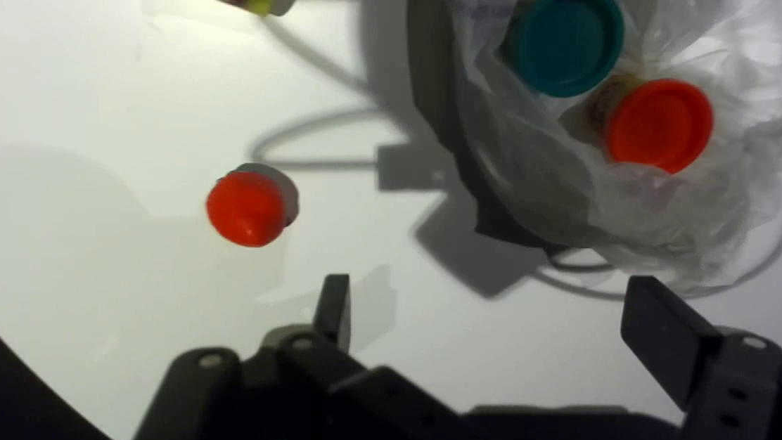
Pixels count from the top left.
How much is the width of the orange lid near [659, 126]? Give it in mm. 50 millimetres.
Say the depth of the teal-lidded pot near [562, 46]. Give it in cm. 24.3 centimetres.
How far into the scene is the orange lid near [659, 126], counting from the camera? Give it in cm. 26.3 centimetres.
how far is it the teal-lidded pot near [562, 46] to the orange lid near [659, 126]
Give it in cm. 6.9 centimetres.
